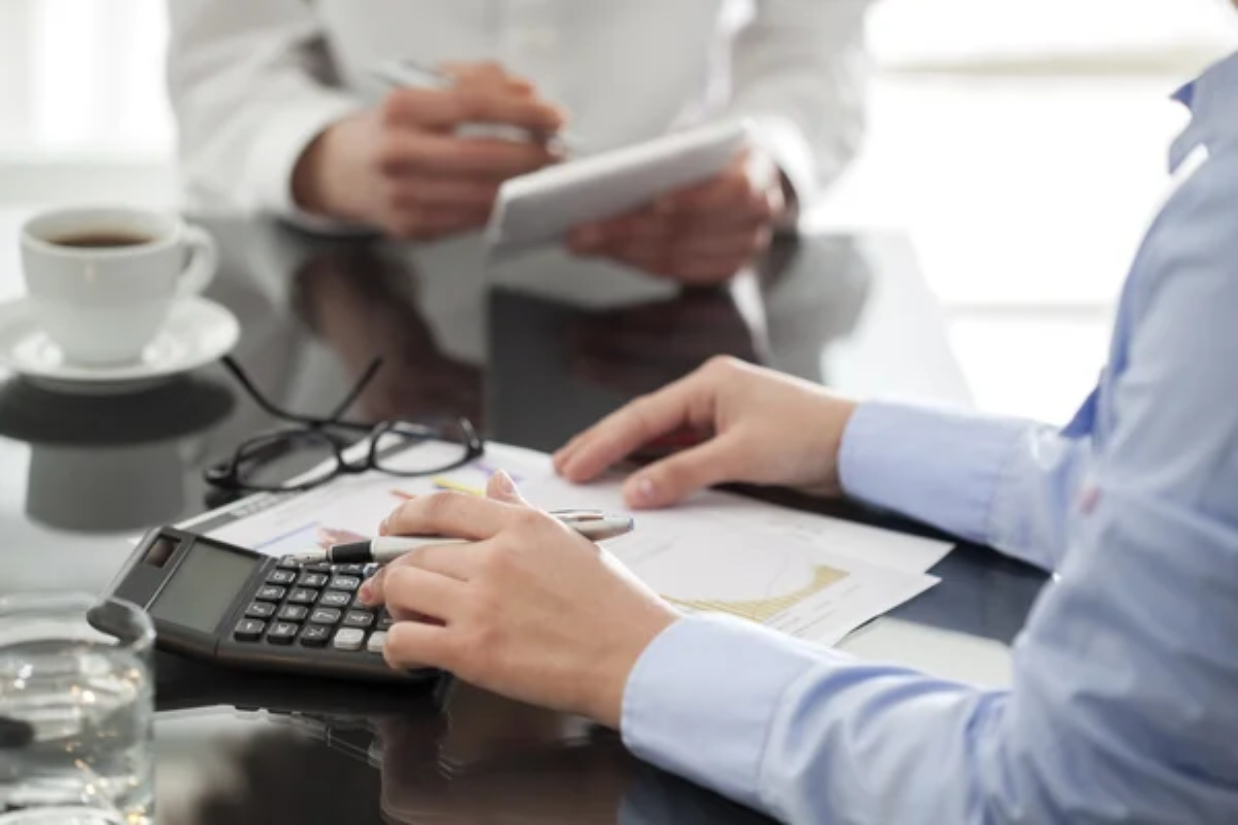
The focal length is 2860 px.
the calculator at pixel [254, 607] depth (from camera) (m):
1.178
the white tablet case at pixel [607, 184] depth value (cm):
163.2
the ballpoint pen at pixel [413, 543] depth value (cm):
119.1
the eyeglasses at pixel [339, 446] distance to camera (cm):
139.1
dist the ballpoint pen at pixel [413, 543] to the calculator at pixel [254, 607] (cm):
7.1
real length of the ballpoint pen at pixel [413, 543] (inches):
5.6
